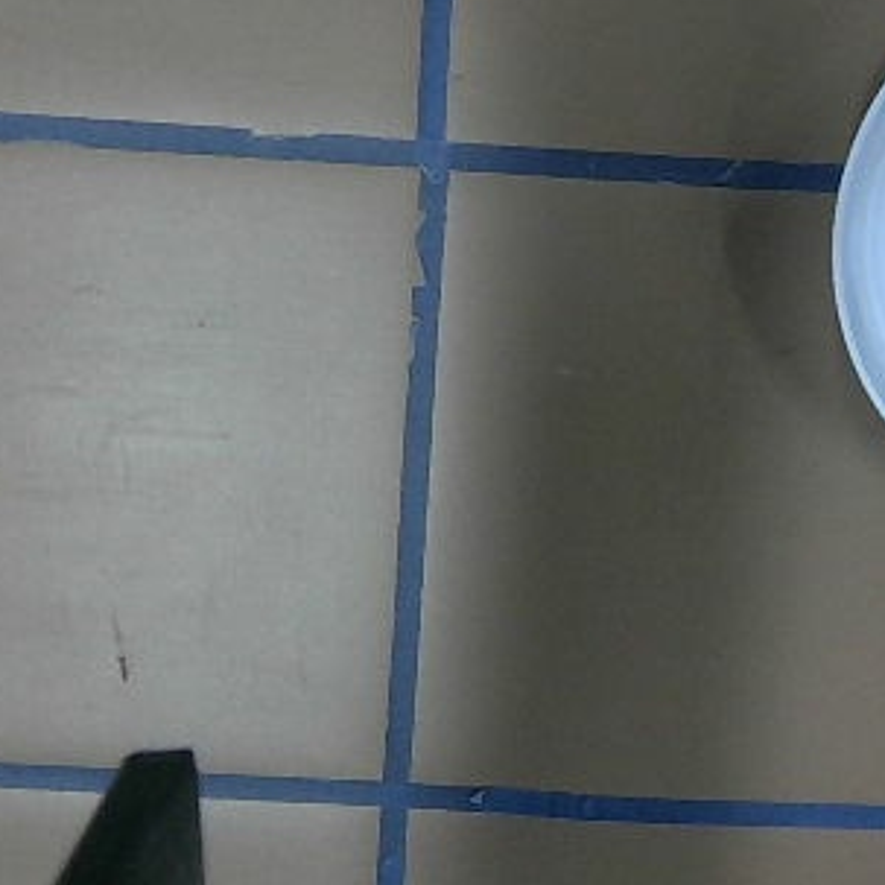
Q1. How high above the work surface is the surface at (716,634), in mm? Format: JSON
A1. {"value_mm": 0}

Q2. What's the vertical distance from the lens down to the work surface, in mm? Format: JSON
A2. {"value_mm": 474}

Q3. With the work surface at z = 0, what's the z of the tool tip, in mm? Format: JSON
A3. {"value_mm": 324}

